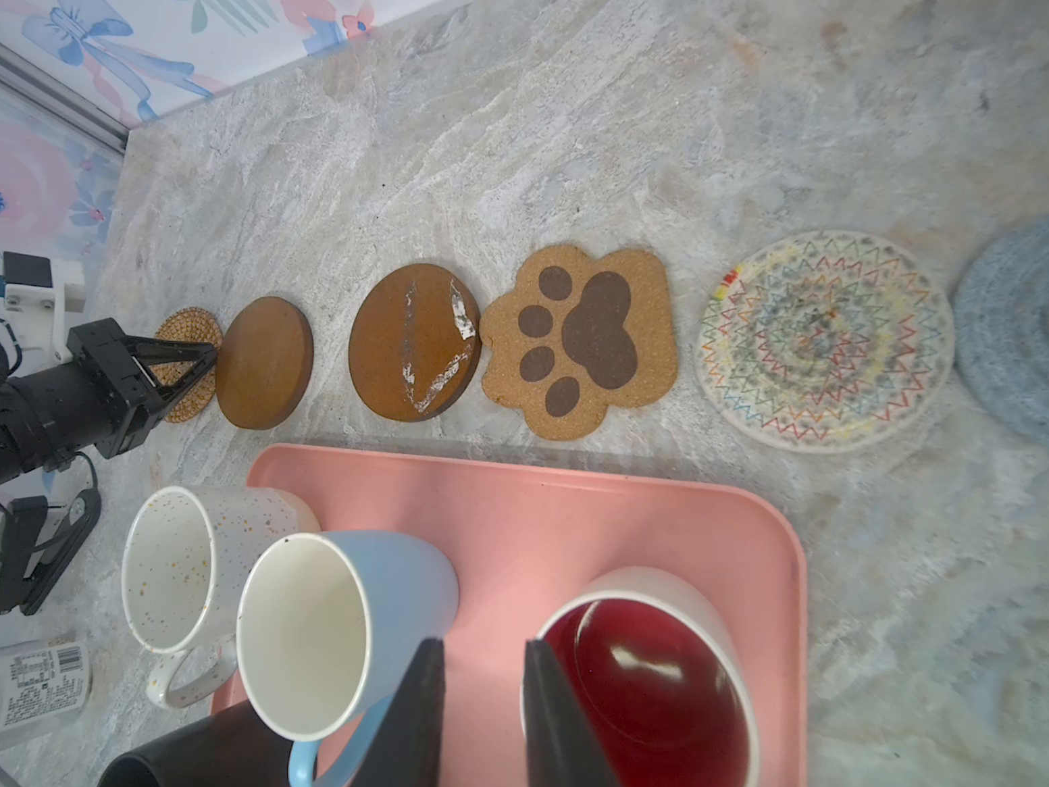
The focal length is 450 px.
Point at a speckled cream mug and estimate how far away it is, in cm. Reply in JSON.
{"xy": [217, 542], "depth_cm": 26.0}
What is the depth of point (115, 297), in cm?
54.0
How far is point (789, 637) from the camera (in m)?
0.215
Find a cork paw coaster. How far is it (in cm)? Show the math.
Position in the image: (578, 336)
Edge pixels: (576, 248), (581, 436)
Span in the image = sqrt((581 - 576)^2 + (436 - 248)^2) = 188 px
Physical span: about 11.5 cm
Distance = focal length * physical span / span in the image = 450 * 11.5 / 188 = 27.5 cm
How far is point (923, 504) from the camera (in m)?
0.206
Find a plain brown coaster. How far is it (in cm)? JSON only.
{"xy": [267, 350], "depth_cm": 39.9}
